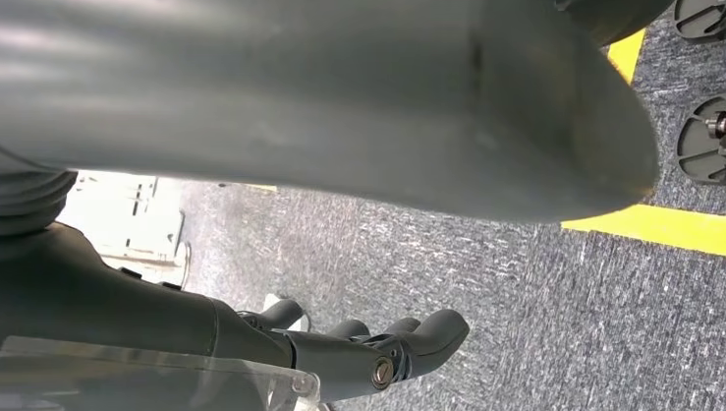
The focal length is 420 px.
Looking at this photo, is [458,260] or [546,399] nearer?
[546,399]

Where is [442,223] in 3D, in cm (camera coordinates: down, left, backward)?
(4.2, -17.9, -96.7)

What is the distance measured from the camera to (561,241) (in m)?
0.714

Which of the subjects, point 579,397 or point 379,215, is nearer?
point 579,397

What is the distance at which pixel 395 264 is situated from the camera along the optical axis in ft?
3.531

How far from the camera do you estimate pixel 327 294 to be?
4.375 feet

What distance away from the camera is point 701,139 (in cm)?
57.3

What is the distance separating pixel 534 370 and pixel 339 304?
2.179 ft

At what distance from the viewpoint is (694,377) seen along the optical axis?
527mm

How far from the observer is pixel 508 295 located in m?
0.776

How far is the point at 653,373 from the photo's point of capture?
56.1 cm

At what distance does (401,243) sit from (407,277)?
9.3 cm

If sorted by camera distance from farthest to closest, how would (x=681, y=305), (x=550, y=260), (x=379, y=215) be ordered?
(x=379, y=215), (x=550, y=260), (x=681, y=305)

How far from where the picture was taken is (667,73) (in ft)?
2.114

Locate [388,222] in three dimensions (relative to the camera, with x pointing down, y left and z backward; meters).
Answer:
(0.047, -0.067, -1.144)

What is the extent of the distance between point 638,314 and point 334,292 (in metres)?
0.860

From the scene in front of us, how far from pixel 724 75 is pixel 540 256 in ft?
1.138

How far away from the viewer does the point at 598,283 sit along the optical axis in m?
0.648

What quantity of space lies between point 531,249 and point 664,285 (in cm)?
21.1

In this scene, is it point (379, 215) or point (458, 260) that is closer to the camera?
point (458, 260)

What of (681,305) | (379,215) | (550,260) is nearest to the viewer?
(681,305)

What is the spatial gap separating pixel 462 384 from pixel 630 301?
1.149 ft

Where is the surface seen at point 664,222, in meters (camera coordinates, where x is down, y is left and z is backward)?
(0.024, -0.413, -0.595)
